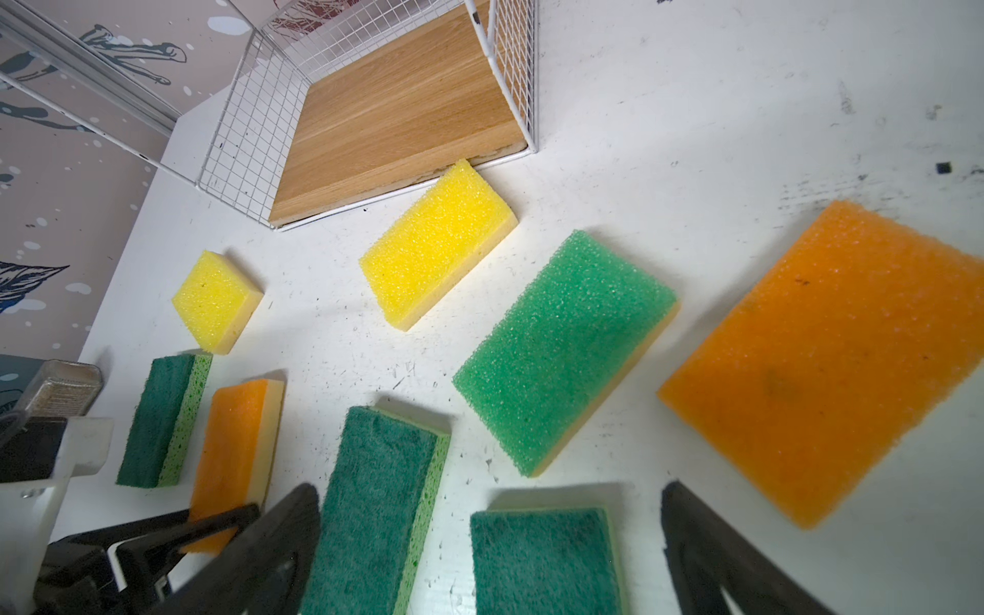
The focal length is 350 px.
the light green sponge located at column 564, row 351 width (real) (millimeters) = 69
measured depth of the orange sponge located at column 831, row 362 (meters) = 0.14
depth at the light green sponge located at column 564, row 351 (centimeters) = 19
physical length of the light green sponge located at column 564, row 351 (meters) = 0.11
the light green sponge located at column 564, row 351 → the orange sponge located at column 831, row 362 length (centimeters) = 11
